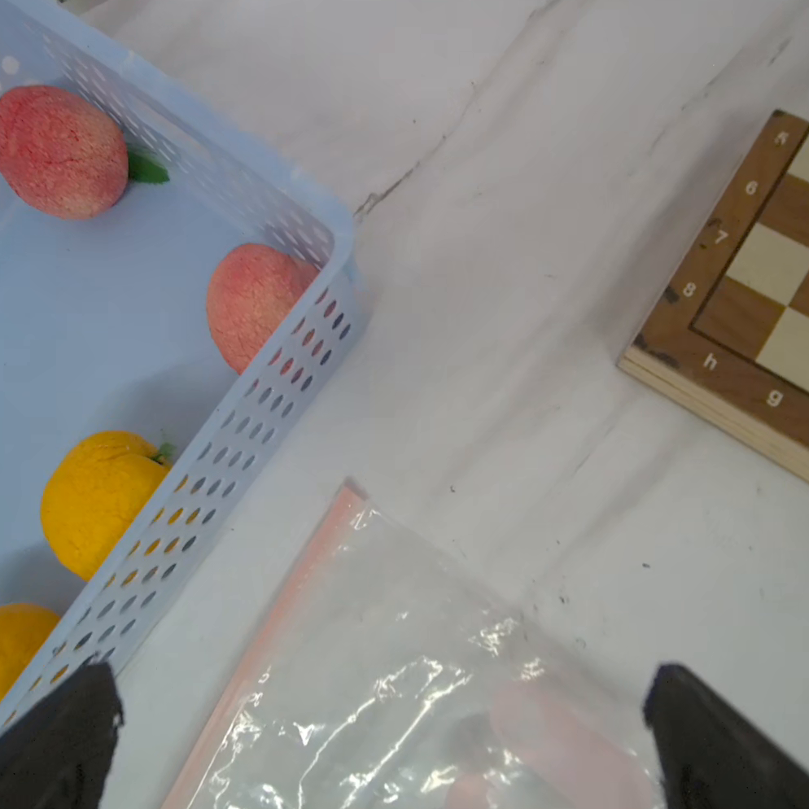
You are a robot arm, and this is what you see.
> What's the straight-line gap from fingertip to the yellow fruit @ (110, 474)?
~7in
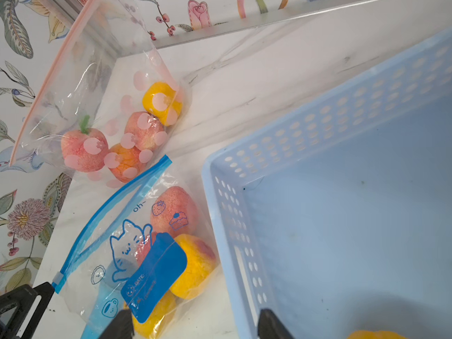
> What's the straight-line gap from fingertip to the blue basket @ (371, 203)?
~9in
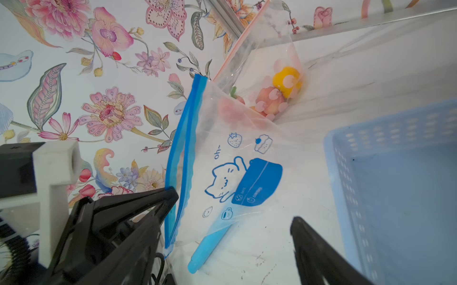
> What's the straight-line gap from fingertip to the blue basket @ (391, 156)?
~11in
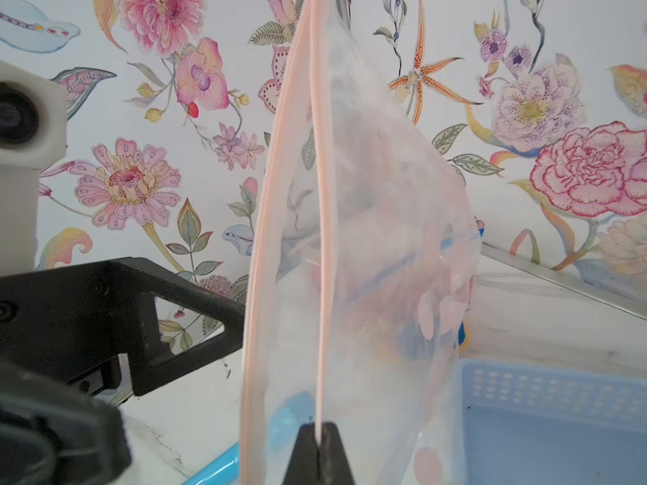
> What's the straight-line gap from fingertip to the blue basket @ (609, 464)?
~16in
